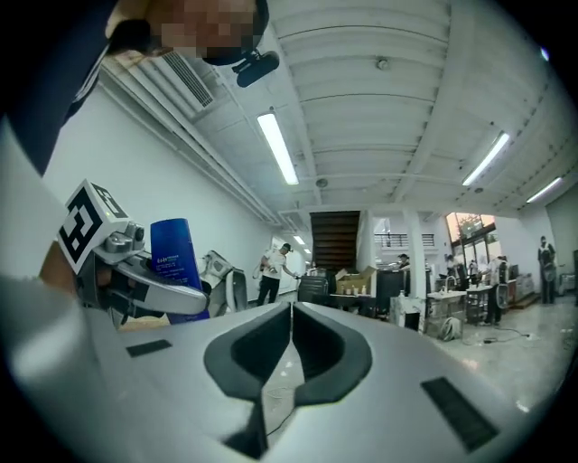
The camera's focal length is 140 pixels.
Question: Roughly how far is the spot at (354, 256) from the spot at (324, 180) in the actual scene in feet? Roughly is fine.
Answer: 10 ft

Question: Depth comparison between the spot at (324, 180) and the spot at (317, 287): which is farther?
Answer: the spot at (317, 287)

Question: I want to know how far the spot at (261, 212) is from the camera. Report lengths in feet. Roughly is fine.
Answer: 11 ft

Question: Tell me how much more distant the spot at (354, 256) is than the spot at (291, 172). Report lengths in feet. Roughly is fine.
Answer: 7 ft

